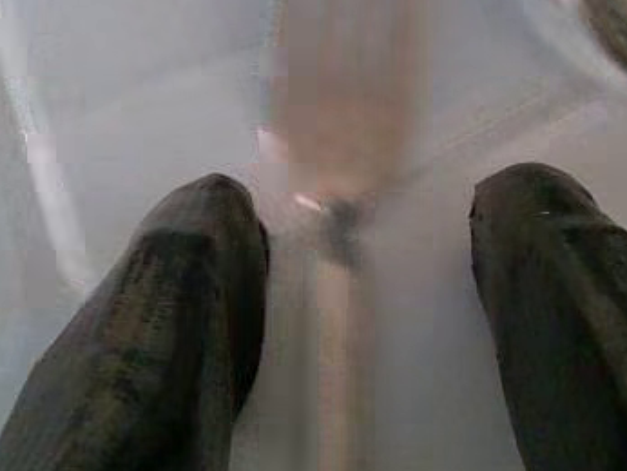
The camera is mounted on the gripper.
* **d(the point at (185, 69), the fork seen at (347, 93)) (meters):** 0.027
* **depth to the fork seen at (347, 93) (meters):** 0.120
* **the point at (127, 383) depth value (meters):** 0.062
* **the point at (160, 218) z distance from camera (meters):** 0.087
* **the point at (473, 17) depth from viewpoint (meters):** 0.132
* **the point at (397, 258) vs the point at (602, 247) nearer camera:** point at (602, 247)
